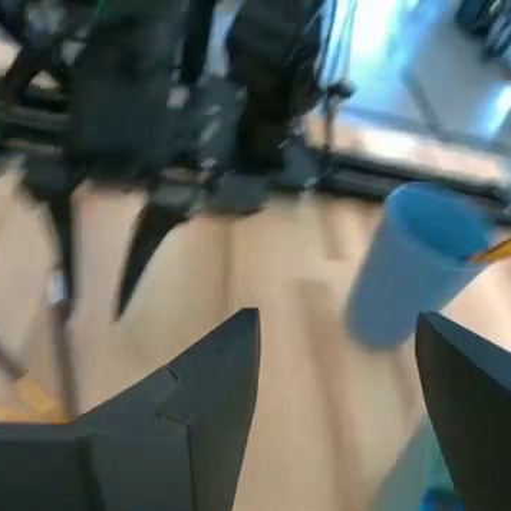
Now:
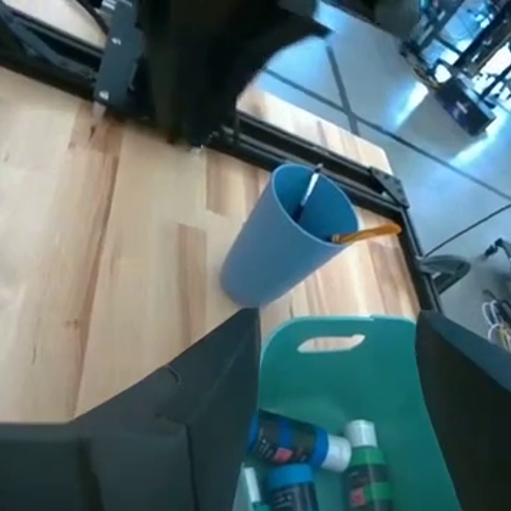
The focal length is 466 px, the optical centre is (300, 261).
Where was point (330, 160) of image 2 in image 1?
[441, 179]
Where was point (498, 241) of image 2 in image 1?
out of view
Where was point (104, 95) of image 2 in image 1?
[209, 162]
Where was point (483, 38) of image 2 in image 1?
out of view
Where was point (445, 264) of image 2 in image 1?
out of view
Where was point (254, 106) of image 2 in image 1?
[352, 143]
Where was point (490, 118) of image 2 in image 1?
out of view
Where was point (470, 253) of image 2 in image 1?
out of view
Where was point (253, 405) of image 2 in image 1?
on the gripper
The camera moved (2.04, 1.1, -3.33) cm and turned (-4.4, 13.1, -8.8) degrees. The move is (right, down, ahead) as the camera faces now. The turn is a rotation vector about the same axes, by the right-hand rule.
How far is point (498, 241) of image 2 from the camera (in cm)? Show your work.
In image 1: out of view, so can't triangulate
Depth ~ 280.9 cm
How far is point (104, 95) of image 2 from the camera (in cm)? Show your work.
In image 1: (209, 162)
Lens distortion: small
Without the rotation = (209, 162) rotated by (4.4, -13.1, 8.8) degrees = (109, 92)
Shift in x = 109 - 104 = 5 px, too small to triangulate
Depth ~ 45.6 cm
